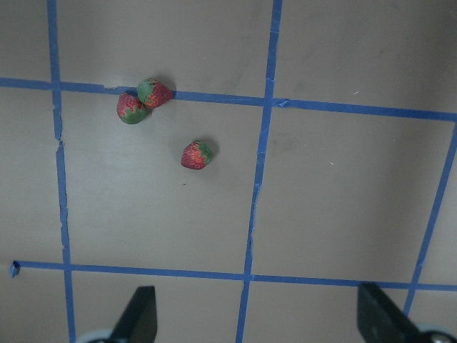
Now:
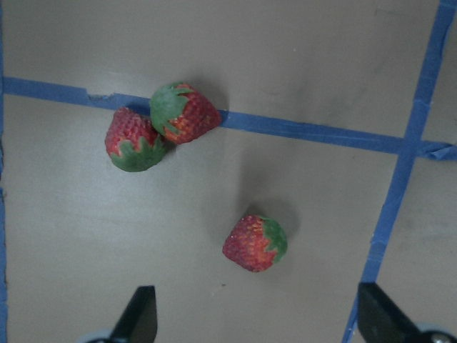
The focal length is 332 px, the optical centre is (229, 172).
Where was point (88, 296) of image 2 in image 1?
[112, 198]
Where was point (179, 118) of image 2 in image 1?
[151, 95]
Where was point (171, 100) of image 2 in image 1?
[146, 87]
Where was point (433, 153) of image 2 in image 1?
[279, 104]
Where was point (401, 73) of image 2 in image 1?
[257, 66]
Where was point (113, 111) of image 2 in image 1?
[118, 95]
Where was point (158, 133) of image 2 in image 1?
[142, 104]
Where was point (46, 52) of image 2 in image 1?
[82, 68]
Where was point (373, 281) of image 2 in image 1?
[261, 175]
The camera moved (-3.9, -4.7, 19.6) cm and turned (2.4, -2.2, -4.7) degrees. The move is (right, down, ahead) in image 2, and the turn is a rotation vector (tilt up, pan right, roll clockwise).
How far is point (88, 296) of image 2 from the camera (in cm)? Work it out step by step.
Match in image 1: (112, 198)
Lens distortion: small
With the camera's turn undone = (112, 198) rotated by (-2.4, 2.2, 4.7) degrees = (123, 203)
Parallax in y = 203 − 296 = -93 px
Pixels from centre = 203 − 172 = 31 px
Depth = (focal length × move down − pixels from centre × move ahead) ÷ parallax = (332 × (-4.7) − 31 × 19.6) ÷ (-93) = (-1560.4 − 607.6) ÷ (-93) = -2168 ÷ (-93) = 23.3 cm
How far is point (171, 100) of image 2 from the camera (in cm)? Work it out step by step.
Match in image 1: (146, 87)
Lens distortion: small
With the camera's turn undone = (146, 87) rotated by (-2.4, 2.2, 4.7) degrees = (167, 96)
Parallax in x = 167 − 171 = -4 px, too small to triangulate
Depth by eye ≈ 16.1 cm
